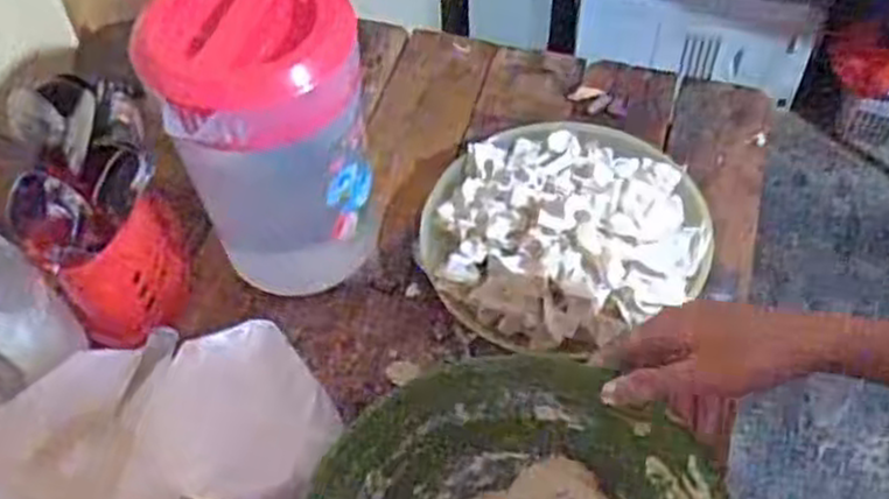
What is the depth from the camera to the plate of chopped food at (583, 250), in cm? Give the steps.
Edges: (417, 237), (714, 237)
Real span across the line of sight ≈ 22.5 cm
Apparent span = 714 - 417 = 297 px
Focal length ≈ 890 px
Distance = focal length · real span / apparent span = 890 · 22.5 / 297 = 67.4 cm
